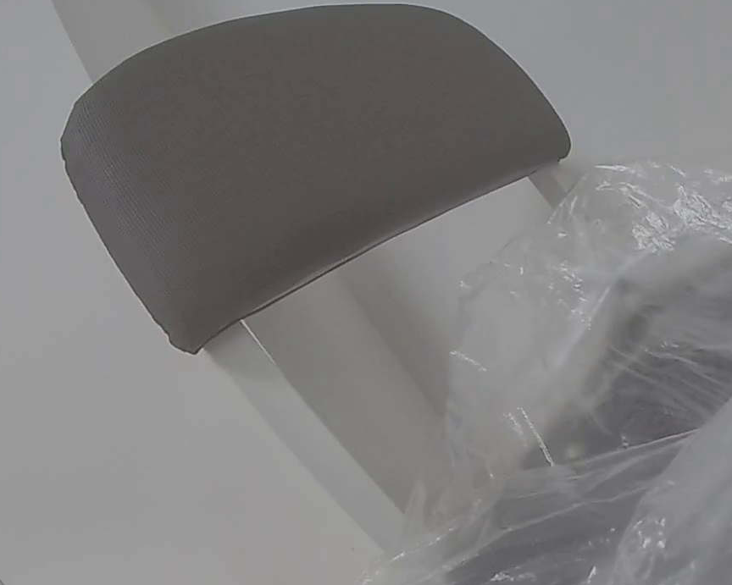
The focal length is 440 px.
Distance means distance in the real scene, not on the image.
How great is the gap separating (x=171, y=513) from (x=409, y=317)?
36.9 cm

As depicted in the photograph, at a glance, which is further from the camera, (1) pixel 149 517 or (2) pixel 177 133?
(1) pixel 149 517

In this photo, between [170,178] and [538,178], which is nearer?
[170,178]

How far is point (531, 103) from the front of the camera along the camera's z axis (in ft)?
1.257

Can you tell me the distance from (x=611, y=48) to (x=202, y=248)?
56.6 cm

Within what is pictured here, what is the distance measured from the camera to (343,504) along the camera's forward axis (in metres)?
0.211

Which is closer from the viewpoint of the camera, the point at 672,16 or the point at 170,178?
the point at 170,178

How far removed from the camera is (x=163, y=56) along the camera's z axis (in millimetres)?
270

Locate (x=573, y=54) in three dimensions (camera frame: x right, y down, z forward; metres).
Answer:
(0.248, -0.327, 0.514)

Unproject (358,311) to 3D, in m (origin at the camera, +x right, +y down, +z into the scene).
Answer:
(-0.010, 0.024, 0.591)

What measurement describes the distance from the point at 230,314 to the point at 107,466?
357mm

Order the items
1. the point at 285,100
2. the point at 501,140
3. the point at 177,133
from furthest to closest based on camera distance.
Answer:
the point at 501,140, the point at 285,100, the point at 177,133

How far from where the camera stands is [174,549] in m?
0.427

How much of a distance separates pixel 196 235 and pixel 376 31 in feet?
0.771

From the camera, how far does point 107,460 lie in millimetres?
448

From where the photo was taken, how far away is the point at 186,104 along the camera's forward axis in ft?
0.844

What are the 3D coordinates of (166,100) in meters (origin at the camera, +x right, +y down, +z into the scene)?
(-0.119, -0.114, 0.255)

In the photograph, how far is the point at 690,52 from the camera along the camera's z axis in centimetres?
47.2

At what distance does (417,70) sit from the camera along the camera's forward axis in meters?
0.340

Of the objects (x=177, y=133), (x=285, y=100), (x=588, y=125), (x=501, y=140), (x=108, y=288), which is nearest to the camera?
(x=177, y=133)

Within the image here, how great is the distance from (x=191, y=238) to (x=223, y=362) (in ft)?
0.210

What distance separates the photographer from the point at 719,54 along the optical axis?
0.460 meters

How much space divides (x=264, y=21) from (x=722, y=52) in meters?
0.583
